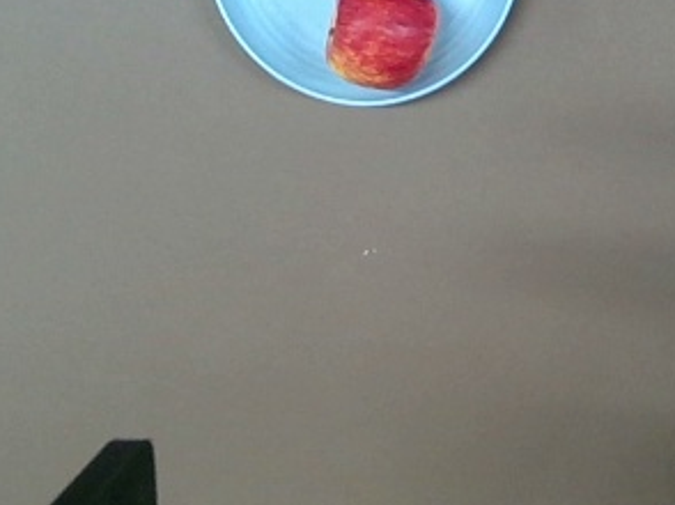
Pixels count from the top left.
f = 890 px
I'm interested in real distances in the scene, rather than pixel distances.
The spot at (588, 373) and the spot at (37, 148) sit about 41 centimetres from each other.
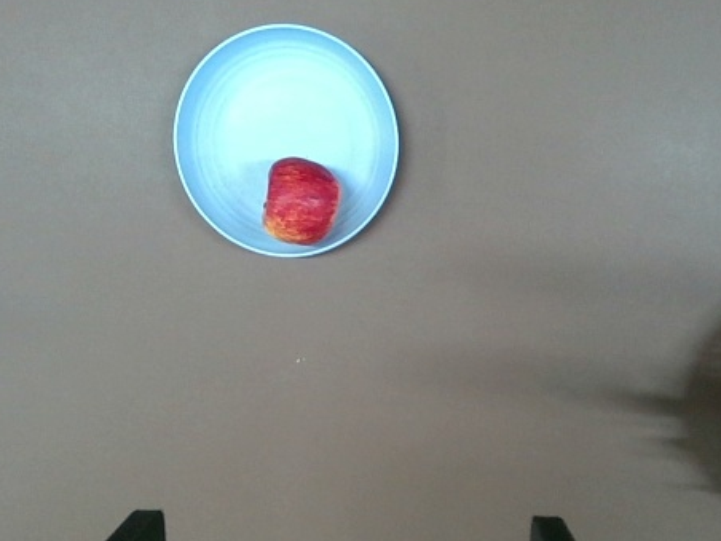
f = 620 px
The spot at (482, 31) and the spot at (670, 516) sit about 52 centimetres from each other.
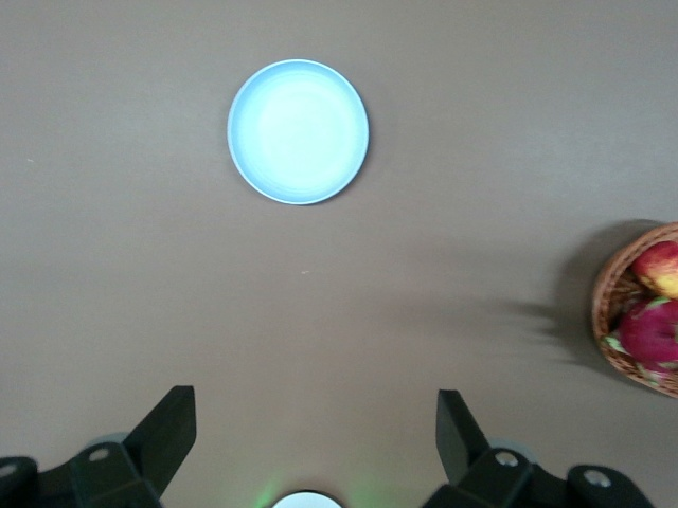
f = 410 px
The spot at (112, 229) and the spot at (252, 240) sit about 22 centimetres from each other.
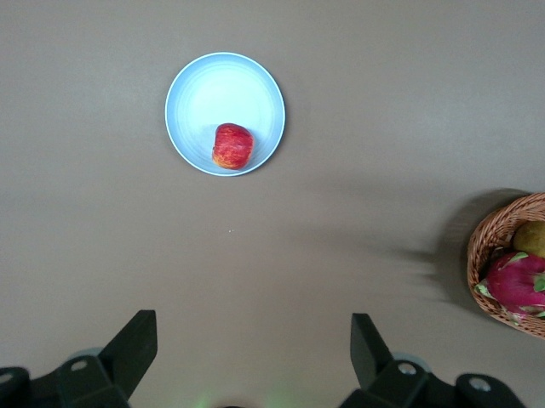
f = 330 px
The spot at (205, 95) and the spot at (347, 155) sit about 26 centimetres from each other.
